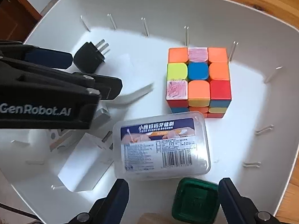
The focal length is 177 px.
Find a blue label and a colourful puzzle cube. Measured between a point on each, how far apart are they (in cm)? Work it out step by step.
Blue label: pixel (161, 145), depth ≈ 15.0 cm
Colourful puzzle cube: pixel (198, 78), depth ≈ 13.7 cm
Gap in the image plane ≈ 6.3 cm
Depth gap = 15.0 - 13.7 = 1.3 cm
Straight-line distance = √(gap in the image plane² + depth gap²) = √(6.3² + 1.3²) = 6.4 cm
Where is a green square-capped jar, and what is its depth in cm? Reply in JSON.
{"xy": [196, 201], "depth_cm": 13.0}
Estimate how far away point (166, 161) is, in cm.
14.7
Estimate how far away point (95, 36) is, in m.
0.222
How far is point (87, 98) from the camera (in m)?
0.068
